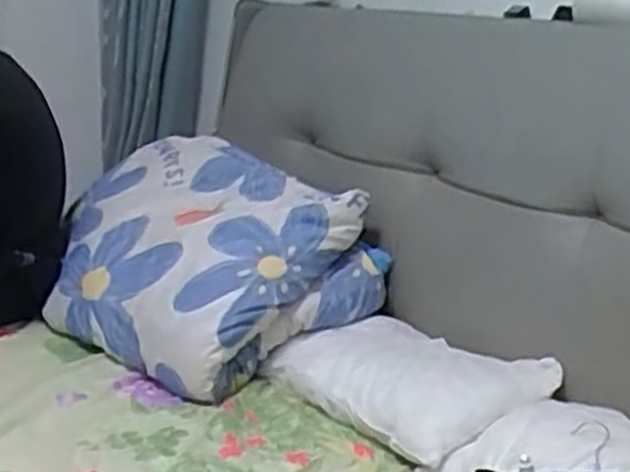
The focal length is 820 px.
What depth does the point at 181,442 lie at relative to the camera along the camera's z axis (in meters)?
1.213

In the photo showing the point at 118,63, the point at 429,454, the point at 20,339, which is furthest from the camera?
the point at 118,63

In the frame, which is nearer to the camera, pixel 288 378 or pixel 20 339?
pixel 288 378

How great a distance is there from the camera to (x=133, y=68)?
2063 millimetres

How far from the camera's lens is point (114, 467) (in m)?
1.150

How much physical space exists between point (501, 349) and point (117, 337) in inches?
26.26

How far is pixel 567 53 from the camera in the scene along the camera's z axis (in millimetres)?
1379

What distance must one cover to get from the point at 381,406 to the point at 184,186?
0.639 meters

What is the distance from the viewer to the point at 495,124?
5.143 ft

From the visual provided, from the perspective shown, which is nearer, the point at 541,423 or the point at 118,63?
the point at 541,423

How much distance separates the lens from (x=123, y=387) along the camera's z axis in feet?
4.507

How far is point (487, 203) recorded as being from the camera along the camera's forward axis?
1.414m

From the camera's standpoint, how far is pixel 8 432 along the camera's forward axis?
3.899 ft

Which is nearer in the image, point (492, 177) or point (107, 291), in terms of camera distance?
point (107, 291)

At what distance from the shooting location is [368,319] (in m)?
1.453

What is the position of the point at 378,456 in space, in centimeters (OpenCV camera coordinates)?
(9.5, 32.7, 121.9)

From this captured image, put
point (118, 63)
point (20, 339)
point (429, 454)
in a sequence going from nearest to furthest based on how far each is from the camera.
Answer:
1. point (429, 454)
2. point (20, 339)
3. point (118, 63)

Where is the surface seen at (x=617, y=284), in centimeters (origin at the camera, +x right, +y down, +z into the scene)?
(45.1, 7.3, 121.5)

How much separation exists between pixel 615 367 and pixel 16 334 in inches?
41.10

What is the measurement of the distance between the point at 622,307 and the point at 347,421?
0.451m

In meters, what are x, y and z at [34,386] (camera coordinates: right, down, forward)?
(-0.461, 0.248, 1.369)

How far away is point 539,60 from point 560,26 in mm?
69

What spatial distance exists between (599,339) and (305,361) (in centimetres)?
47.3
